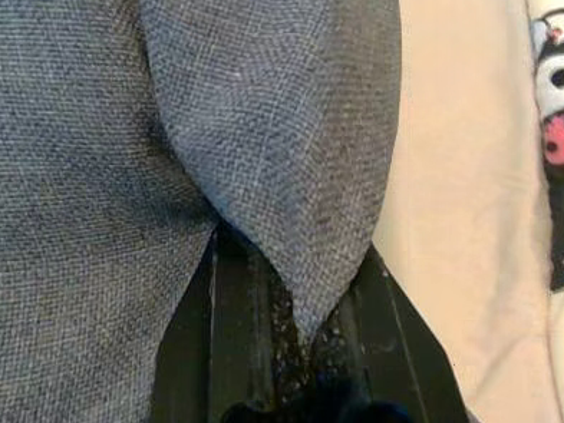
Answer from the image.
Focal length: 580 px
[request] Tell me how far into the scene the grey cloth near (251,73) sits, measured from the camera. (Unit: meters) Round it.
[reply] I'd estimate 0.08 m.
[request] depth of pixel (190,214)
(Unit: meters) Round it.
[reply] Depth: 0.09 m.
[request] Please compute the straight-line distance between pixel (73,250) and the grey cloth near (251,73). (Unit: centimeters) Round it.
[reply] About 4 cm apart.
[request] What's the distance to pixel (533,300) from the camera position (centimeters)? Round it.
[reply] 40 cm from the camera.
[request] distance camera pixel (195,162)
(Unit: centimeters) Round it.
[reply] Around 8 cm.
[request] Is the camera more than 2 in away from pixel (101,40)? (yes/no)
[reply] Yes
